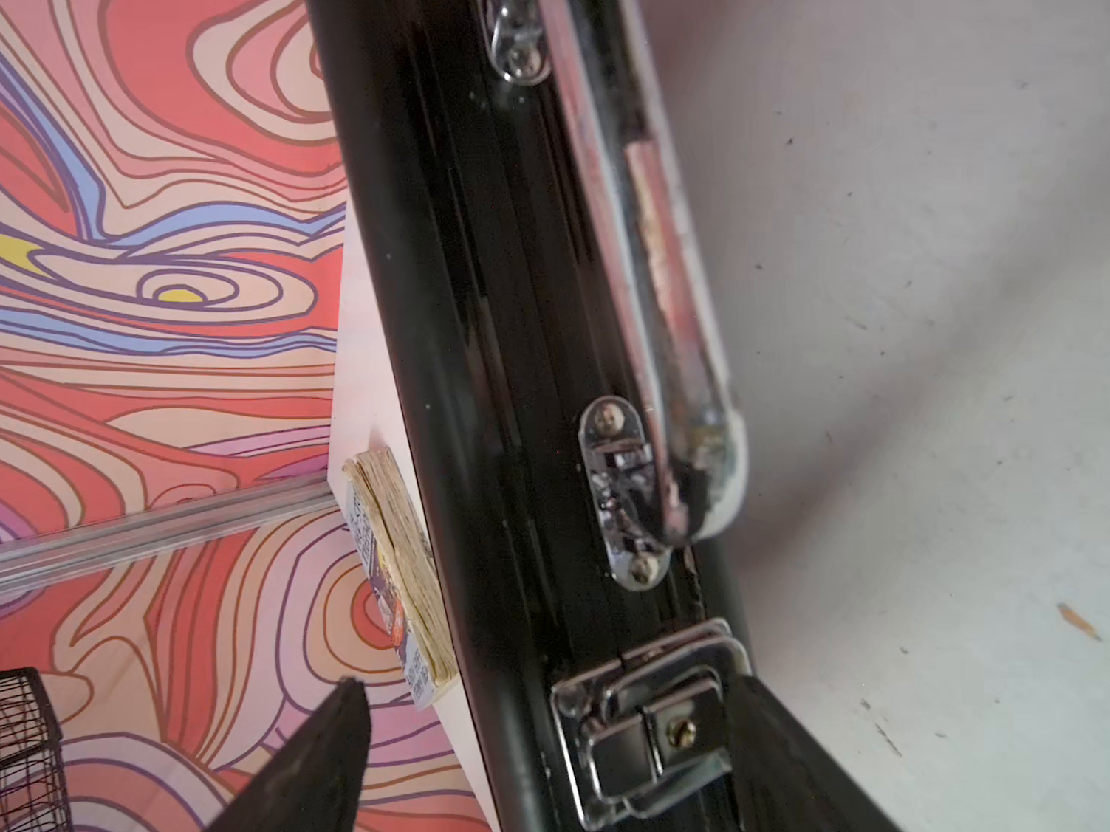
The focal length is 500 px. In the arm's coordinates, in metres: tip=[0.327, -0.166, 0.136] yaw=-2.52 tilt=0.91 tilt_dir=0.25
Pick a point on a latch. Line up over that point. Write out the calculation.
Latch: at (641, 717)
Spot straight below the gripper: (538, 712)
Error right in the picture ≈ 0.014 m
Error up in the picture ≈ 0.001 m
Picture right, in the arm's axes = (cos(yaw), sin(yaw)) = (cos(-2.52), sin(-2.52)) = (-0.813, -0.582)
Picture up, in the arm's axes = (-sin(yaw), cos(yaw)) = (0.582, -0.813)
Move = error right · picture right + error up · picture up = 0.014 · (-0.813, -0.582) + 0.001 · (0.582, -0.813) = (-0.011, -0.009) m
Target = tip + move = (0.327, -0.166) + (-0.011, -0.009) = (0.316, -0.175) m
Distance to move = √((-0.011)² + (-0.009)²) = 0.014 m
Already lined up (within 0.02 m)? 0.014 < 0.02, so yes
